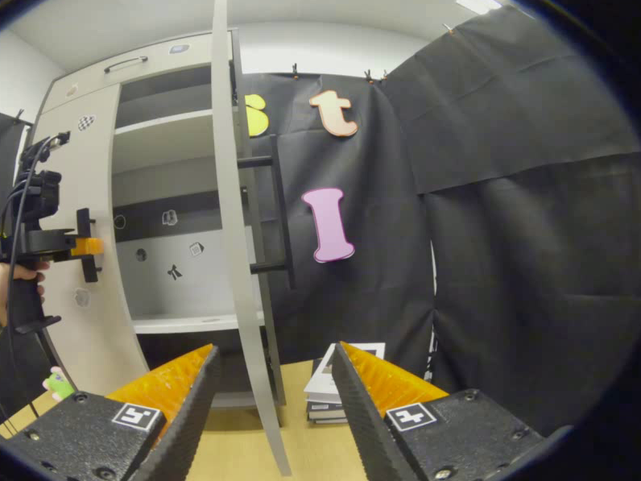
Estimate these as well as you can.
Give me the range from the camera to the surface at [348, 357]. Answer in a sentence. By my estimate, the surface at [348, 357] is 0.126m from the camera.
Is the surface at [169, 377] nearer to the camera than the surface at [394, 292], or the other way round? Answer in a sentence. Of the surface at [394, 292] and the surface at [169, 377], nearest the camera position is the surface at [169, 377].
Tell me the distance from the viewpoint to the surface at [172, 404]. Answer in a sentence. In this image, the depth of the surface at [172, 404] is roughly 0.070m.
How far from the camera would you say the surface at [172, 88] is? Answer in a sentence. Relative to the camera, the surface at [172, 88] sits at a depth of 0.455m.
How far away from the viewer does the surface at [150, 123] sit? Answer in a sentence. The distance between the camera and the surface at [150, 123] comes out to 0.381m.
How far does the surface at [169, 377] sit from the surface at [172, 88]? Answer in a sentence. The 3D distance between the surface at [172, 88] and the surface at [169, 377] comes to 0.682m.
